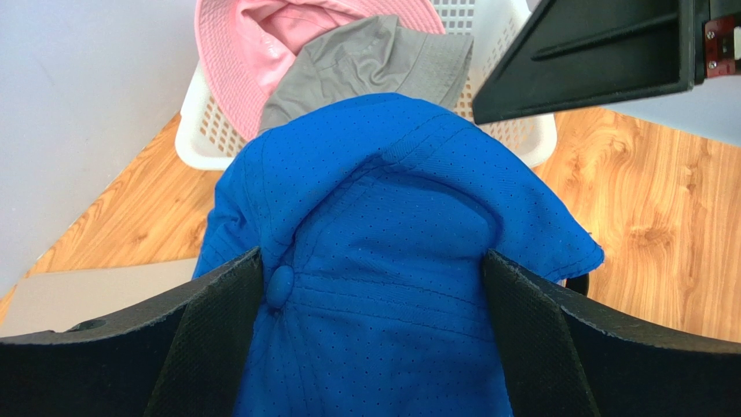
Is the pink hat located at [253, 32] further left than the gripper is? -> yes
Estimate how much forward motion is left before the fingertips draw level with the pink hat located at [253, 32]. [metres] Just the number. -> 0.341
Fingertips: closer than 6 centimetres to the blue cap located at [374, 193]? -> yes
